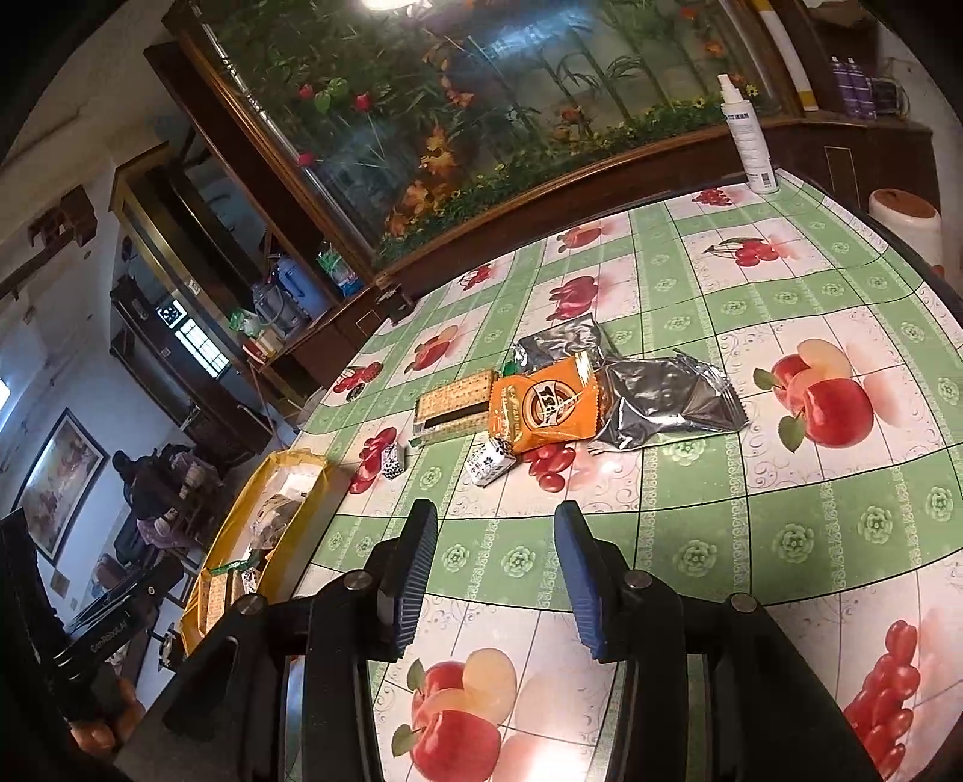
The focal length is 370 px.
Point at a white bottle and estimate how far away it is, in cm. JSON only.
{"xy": [764, 177], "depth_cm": 31.1}
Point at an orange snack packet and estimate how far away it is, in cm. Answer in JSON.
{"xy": [549, 405], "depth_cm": 25.8}
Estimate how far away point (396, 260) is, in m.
1.41
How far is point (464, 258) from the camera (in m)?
1.29
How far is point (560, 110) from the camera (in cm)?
89.1
